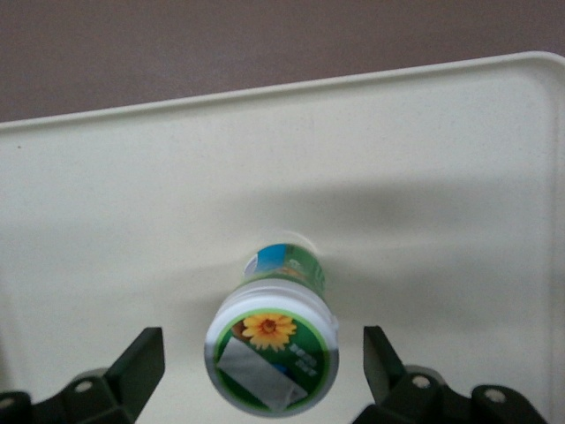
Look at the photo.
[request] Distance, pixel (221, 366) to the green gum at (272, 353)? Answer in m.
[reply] Roughly 0.022m.
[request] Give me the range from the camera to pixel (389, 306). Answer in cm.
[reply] Its depth is about 21.7cm.
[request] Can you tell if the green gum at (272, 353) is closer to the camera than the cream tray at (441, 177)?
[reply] yes
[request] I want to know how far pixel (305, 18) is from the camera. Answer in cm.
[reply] 19.2cm from the camera.
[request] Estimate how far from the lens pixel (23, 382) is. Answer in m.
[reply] I'd estimate 0.241m.
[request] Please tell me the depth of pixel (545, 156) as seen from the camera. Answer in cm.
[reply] Roughly 19.6cm.
